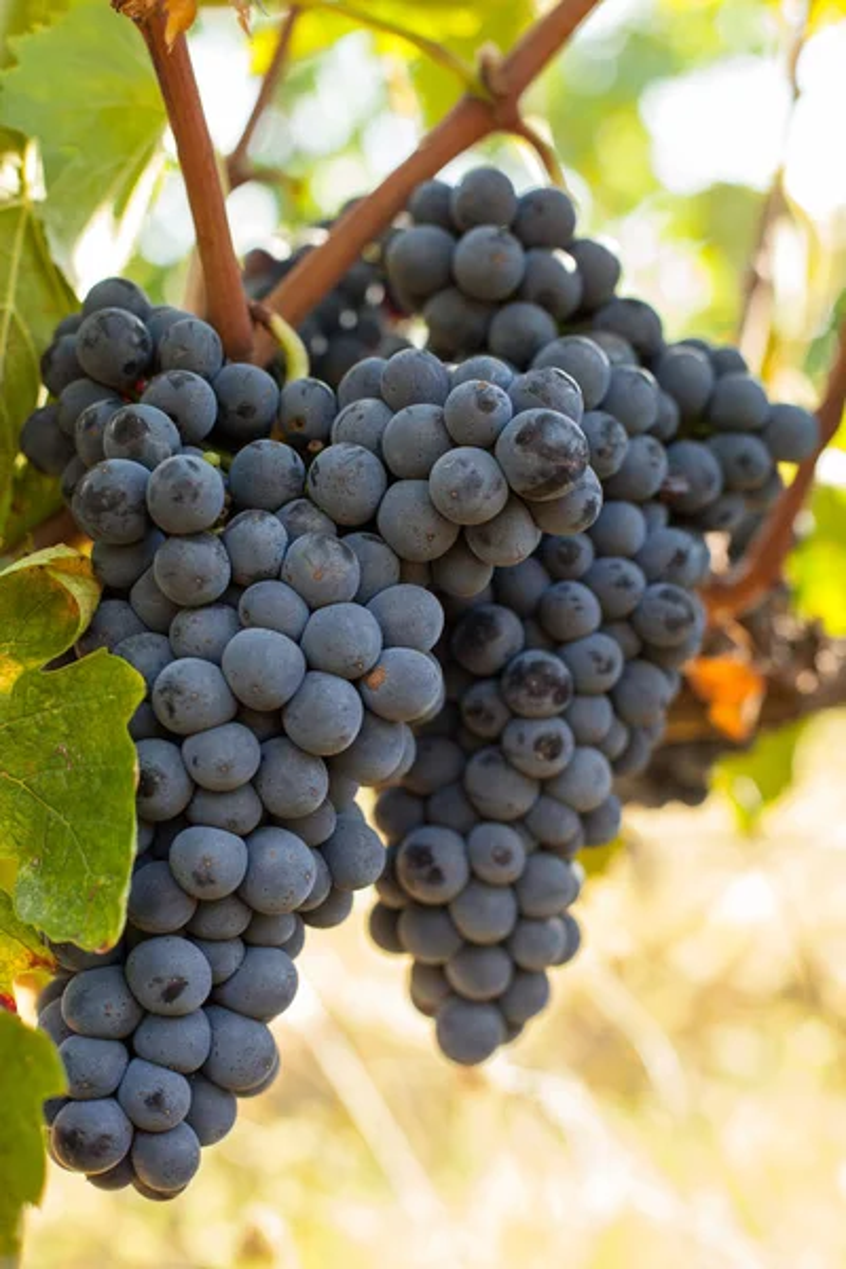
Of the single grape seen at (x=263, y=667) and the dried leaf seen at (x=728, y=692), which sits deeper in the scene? dried leaf
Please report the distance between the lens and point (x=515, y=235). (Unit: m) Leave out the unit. 0.413
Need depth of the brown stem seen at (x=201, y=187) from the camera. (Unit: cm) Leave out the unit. 35.8
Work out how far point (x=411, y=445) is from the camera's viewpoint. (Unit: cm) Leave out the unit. 33.3
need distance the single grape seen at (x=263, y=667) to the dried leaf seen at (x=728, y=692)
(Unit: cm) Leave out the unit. 23.8
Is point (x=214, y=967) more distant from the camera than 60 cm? No
